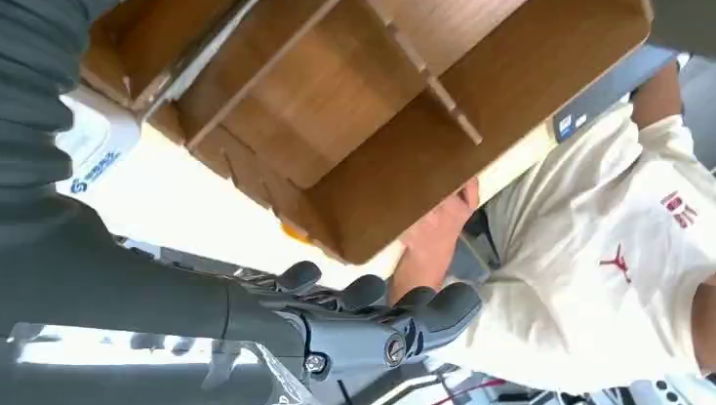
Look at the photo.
[INFO] pixel (680, 299) distance from lens (mm): 611
[INFO] blue logo visible: YES.
[INFO] lens-to-pixel (667, 299) distance (mm): 614
